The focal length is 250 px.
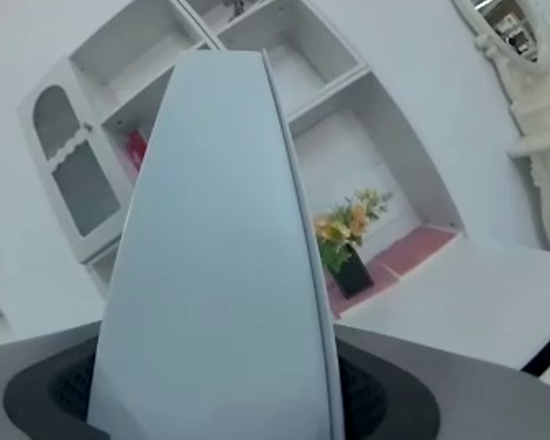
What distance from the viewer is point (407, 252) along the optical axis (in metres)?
0.729

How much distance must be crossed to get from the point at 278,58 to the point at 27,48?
143.1 centimetres

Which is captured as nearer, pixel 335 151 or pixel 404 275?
pixel 404 275

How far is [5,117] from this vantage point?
801 millimetres

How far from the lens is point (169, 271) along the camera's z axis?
2.96 inches

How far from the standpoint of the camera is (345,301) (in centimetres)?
70.0

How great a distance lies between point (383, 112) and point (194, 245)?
729mm

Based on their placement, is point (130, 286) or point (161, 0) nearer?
point (130, 286)

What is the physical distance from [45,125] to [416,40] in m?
1.392

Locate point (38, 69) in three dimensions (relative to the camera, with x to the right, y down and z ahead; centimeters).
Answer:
(-119.0, -76.7, 77.3)

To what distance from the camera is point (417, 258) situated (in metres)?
0.666

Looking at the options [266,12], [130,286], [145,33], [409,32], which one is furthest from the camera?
[409,32]

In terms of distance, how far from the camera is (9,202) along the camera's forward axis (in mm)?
863

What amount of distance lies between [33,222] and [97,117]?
80.1 centimetres

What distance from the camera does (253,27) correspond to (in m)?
0.606

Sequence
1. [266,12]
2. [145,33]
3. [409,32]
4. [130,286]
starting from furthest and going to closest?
1. [409,32]
2. [145,33]
3. [266,12]
4. [130,286]

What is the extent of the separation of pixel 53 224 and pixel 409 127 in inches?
55.89

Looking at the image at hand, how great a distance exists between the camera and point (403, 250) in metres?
0.760

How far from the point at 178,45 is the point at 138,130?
0.434 meters

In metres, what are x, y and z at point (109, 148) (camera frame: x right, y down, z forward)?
(-0.457, -0.195, 0.572)

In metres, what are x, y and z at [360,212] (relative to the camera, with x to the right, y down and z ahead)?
(0.191, -0.015, 0.556)

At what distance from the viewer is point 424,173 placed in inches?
25.99

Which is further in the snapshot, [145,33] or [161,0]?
[145,33]
